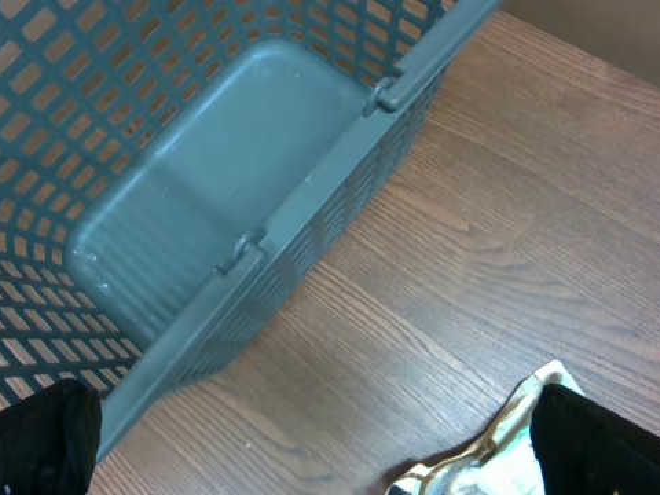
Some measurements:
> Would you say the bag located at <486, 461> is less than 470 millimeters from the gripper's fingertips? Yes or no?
yes
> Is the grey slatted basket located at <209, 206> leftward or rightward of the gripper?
left
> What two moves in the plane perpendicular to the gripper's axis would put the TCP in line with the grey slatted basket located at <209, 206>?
left 108 millimeters, down 102 millimeters
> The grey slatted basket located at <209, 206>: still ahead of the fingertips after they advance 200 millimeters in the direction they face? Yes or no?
yes
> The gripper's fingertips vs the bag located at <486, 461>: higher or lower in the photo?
higher
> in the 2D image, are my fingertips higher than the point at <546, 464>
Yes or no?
yes
